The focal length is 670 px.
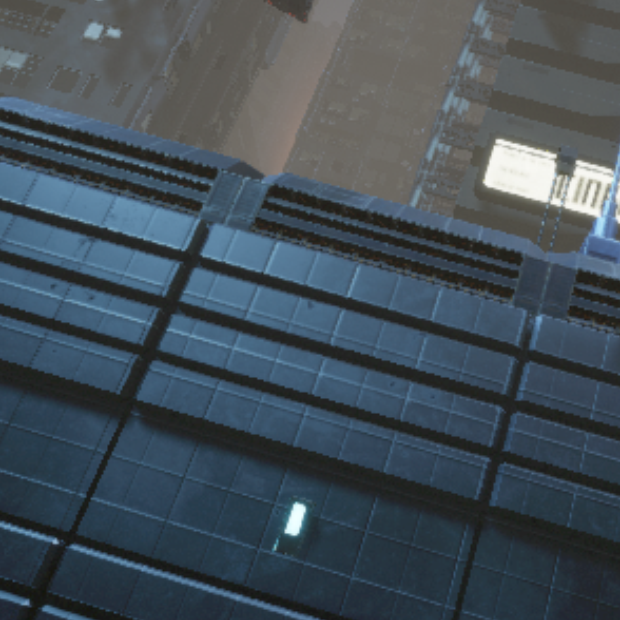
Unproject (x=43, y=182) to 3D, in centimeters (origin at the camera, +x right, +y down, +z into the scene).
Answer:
(-465, -209, 1345)

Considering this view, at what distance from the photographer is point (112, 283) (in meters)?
12.4

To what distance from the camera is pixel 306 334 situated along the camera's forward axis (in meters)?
11.6

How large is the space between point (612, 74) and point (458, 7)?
1800 inches

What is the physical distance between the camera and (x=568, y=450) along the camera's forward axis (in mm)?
10261

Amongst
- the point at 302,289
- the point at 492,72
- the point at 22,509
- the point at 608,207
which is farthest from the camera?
the point at 492,72

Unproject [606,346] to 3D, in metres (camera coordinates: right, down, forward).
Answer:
(5.09, 0.65, 11.10)

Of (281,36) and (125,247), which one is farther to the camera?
(281,36)

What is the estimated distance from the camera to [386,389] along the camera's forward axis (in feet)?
36.1

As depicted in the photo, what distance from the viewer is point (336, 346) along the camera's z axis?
1147 centimetres

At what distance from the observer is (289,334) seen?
1165 centimetres

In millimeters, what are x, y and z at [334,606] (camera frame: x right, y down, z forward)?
(364, 4480, 9574)

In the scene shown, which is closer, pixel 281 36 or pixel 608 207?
pixel 608 207

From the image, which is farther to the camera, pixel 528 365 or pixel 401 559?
pixel 528 365

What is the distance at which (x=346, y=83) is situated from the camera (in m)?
68.2

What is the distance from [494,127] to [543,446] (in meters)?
21.0

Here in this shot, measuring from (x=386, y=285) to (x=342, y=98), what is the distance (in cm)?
5826

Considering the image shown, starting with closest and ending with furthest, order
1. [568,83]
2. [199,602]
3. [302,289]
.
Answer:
[199,602], [302,289], [568,83]

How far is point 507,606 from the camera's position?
9.34 metres

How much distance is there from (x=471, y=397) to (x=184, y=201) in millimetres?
6662

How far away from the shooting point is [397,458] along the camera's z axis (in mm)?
10413

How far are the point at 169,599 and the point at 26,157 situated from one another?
929 cm

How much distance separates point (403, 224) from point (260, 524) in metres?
6.25
